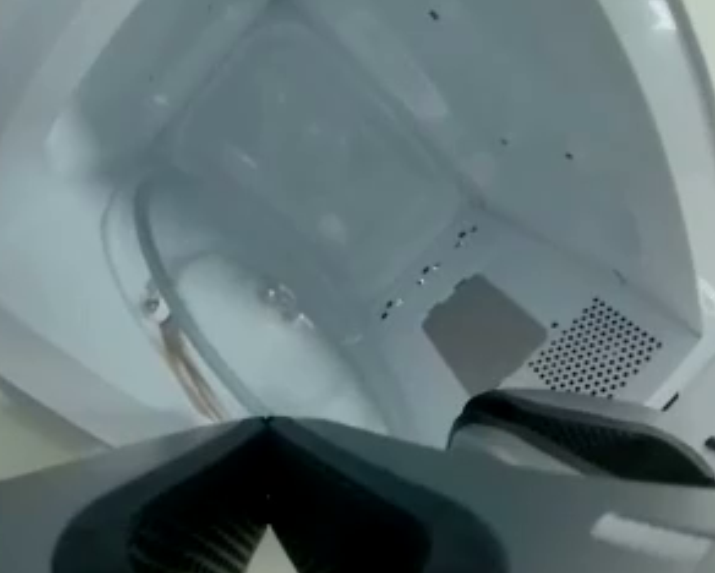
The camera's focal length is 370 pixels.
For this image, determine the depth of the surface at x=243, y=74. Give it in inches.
10.3 in
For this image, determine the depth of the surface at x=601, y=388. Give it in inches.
8.2 in
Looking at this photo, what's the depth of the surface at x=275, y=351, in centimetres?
21.9 cm
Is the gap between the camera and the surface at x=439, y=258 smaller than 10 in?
No
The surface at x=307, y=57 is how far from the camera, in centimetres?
26.7 cm
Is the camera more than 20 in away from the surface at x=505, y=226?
No
